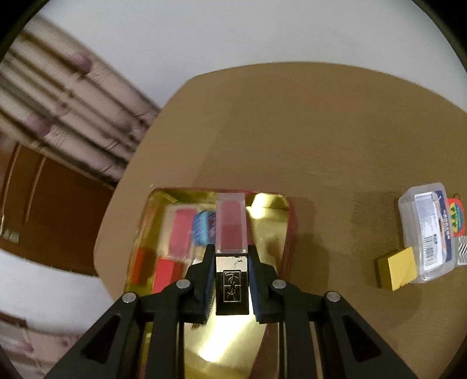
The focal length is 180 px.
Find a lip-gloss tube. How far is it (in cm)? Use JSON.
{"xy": [232, 230], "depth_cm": 11.2}
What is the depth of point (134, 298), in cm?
6.0
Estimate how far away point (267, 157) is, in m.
0.259
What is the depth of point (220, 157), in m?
0.291
